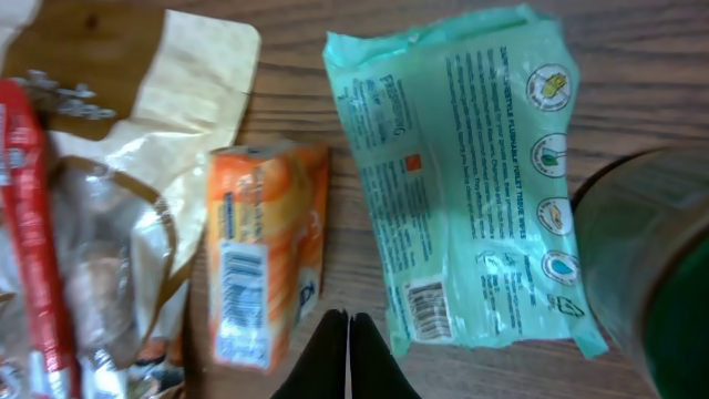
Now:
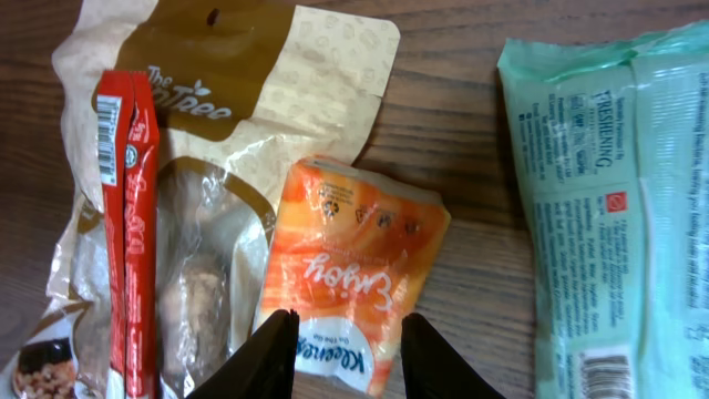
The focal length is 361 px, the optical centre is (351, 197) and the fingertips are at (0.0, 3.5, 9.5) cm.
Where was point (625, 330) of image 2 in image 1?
[436, 263]
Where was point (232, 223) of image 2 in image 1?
[125, 211]
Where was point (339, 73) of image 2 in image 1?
[210, 73]
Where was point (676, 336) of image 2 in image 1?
[469, 262]
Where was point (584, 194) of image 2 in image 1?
[388, 158]
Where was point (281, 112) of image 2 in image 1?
[158, 111]
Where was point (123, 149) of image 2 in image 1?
[7, 151]
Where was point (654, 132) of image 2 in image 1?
[426, 106]
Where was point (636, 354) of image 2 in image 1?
[447, 279]
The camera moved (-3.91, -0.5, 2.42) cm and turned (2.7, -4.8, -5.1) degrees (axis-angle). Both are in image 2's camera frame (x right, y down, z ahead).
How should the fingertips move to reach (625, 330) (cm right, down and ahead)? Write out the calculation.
Same point in image 1: (436, 263)
Lens distortion: small
With the camera's turn undone = (436, 263) rotated by (-2.7, 4.8, 5.1) degrees = (462, 291)
Shift in x = 462 - 625 = -163 px
Pixels from centre = 462 - 351 = 111 px
Depth = (focal length * move right - pixels from centre * move ahead) / shift = (361 * (-3.91) - 111 * 2.42) / (-163) = (-1411.51 - 268.62) / (-163) = -1680.13 / (-163) = 10.3 cm
Right of the camera = (x - centre x) * depth / focal length = (625 - 351) * 10.3 / 361 = 7.8 cm
Down from the camera = (y - centre y) * depth / focal length = (330 - 197) * 10.3 / 361 = 3.8 cm
From the fingertips = (right, down, depth) - fingertips = (7.8, 3.8, 10.3) - (0.0, 3.5, 9.5) = (7.8, 0.3, 0.8) cm
Is that point where the fingertips would close? no
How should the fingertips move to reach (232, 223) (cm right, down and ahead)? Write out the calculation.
Same point in image 1: (125, 211)
Lens distortion: small
With the camera's turn undone = (125, 211) rotated by (-2.7, 4.8, 5.1) degrees = (164, 209)
Shift in x = 164 - 232 = -68 px
Pixels from centre = 164 - 351 = -187 px
Depth = (focal length * move right - pixels from centre * move ahead) / shift = (361 * (-3.91) - (-187) * 2.42) / (-68) = (-1411.51 - (-452.54)) / (-68) = -958.97 / (-68) = 14.1 cm
Right of the camera = (x - centre x) * depth / focal length = (232 - 351) * 14.1 / 361 = -4.6 cm
Down from the camera = (y - centre y) * depth / focal length = (223 - 197) * 14.1 / 361 = 1.0 cm
From the fingertips = (right, down, depth) - fingertips = (-4.6, 1.0, 14.1) - (0.0, 3.5, 9.5) = (-4.6, -2.5, 4.6) cm
Is that point where the fingertips would close? no
